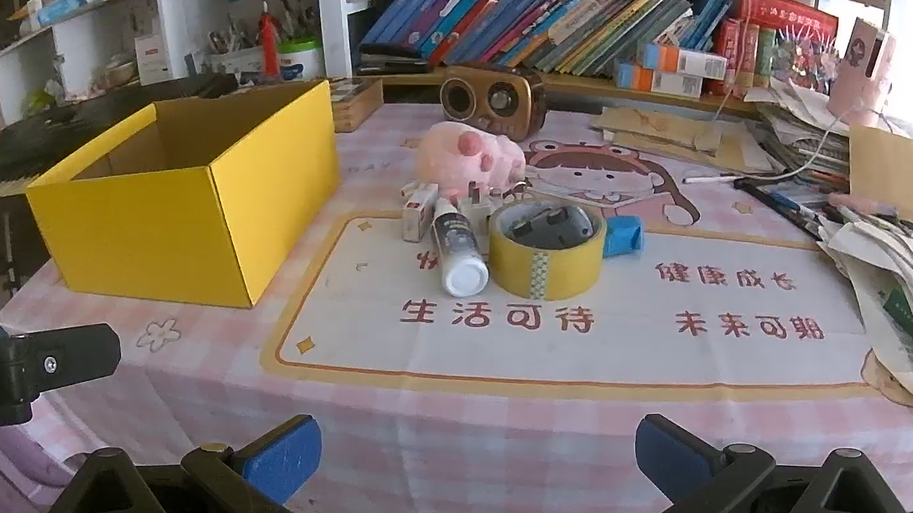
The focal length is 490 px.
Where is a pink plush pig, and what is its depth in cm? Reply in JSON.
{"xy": [455, 155], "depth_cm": 42.2}
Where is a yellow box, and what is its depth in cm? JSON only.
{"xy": [190, 202], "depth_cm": 28.7}
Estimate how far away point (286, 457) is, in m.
0.109
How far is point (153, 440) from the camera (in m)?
0.359
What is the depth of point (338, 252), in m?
0.404
